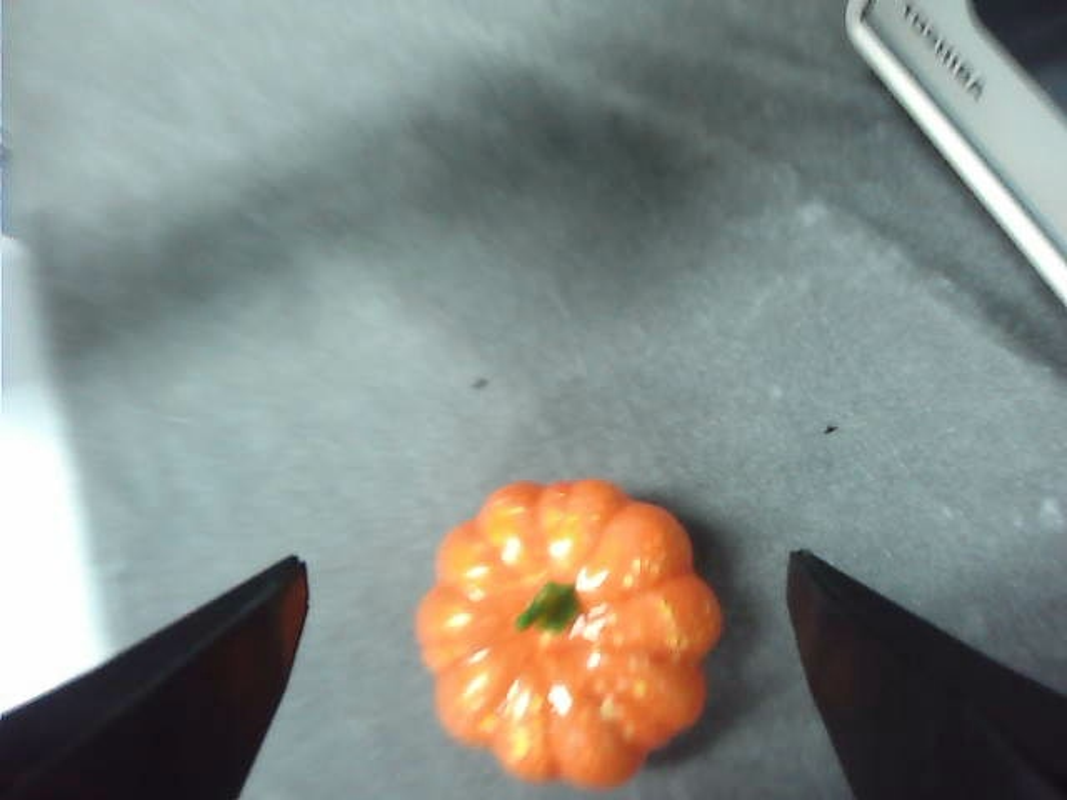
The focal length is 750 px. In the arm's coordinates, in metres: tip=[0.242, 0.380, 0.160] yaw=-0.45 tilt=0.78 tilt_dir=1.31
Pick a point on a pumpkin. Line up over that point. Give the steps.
Pumpkin: at (571, 652)
Going straight down, the gripper lands at: (599, 627)
Error right in the picture ~ -0.008 m
Error up in the picture ~ -0.006 m
Picture right, in the arm's axes = (cos(yaw), sin(yaw)) = (cos(-0.45), sin(-0.45)) = (0.900, -0.435)
Picture up, in the arm's axes = (-sin(yaw), cos(yaw)) = (0.435, 0.900)
Move = error right * picture right + error up * picture up = -0.008 * (0.900, -0.435) + (-0.006) * (0.435, 0.900) = (-0.010, -0.002) m
New position = tip + move = (0.242, 0.380) + (-0.010, -0.002) = (0.232, 0.378) m
Distance to move = sqrt((-0.010)**2 + (-0.002)**2) = 0.010 m
Lined up before the move (within 0.02 m)? 0.010 < 0.02, so yes
